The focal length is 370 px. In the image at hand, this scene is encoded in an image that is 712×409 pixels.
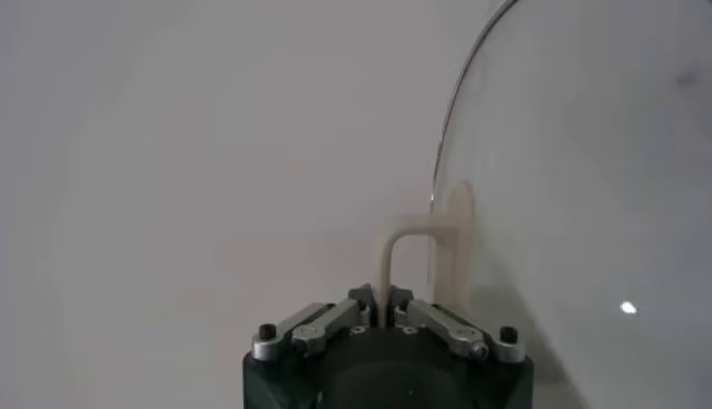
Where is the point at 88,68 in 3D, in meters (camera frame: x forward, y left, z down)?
(0.411, 0.306, -0.156)

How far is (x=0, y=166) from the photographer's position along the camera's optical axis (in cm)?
45.7

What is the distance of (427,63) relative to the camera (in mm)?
447

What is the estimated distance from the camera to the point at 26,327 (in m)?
0.542

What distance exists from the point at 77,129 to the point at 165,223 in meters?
0.160

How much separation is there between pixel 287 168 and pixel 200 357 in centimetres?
35.7

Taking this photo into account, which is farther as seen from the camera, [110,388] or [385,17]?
[110,388]

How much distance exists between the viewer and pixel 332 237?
0.573m

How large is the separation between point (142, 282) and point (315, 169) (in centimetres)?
32.3

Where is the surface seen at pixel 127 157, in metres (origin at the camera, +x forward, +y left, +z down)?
(0.472, 0.300, -0.063)

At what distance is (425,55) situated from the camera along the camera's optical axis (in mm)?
441

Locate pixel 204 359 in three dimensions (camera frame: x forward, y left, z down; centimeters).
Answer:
(60.5, 25.6, 25.5)

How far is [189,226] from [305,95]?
260mm

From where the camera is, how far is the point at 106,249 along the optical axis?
21.06 inches

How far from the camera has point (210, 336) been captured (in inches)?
23.27

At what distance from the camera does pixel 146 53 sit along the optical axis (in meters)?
0.409

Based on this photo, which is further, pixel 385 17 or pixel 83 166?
pixel 83 166

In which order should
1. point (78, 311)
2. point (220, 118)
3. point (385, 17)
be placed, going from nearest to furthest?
point (385, 17), point (220, 118), point (78, 311)

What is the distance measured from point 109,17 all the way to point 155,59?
0.181 ft

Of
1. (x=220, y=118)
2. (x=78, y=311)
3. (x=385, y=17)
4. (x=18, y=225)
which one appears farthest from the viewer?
(x=78, y=311)

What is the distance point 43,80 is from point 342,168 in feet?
1.185

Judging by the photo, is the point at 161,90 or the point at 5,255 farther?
the point at 5,255

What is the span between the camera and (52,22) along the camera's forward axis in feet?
1.255
